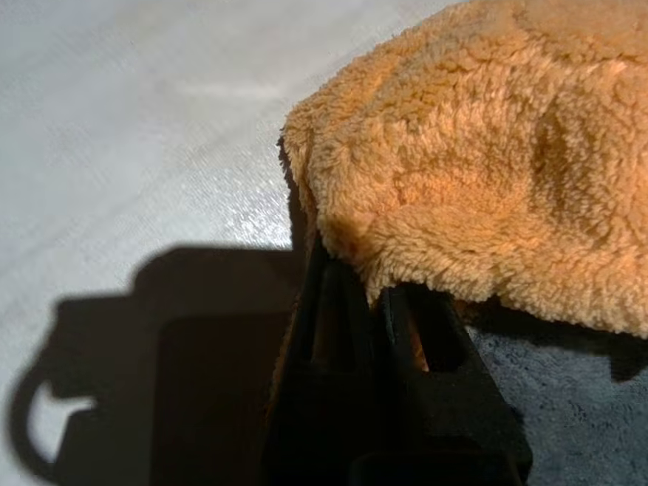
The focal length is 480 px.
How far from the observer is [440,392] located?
0.079 meters

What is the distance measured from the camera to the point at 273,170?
134 millimetres

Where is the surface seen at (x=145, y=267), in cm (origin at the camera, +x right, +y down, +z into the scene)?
(-4.7, 0.6, 12.6)

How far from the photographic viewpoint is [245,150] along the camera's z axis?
0.439 ft

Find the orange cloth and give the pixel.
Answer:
(542, 193)

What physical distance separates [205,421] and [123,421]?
0.020 m

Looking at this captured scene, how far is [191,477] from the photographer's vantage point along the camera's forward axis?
0.121 meters

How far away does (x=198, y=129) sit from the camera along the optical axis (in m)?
0.133

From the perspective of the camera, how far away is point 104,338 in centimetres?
12.3

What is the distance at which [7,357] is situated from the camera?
11.9 cm

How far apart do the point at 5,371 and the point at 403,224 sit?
0.104 m

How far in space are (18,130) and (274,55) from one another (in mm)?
72

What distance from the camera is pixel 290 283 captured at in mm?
131

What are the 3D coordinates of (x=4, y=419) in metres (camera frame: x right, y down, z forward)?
(-0.079, 0.044, 0.117)

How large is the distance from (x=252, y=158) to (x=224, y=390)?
0.063 meters
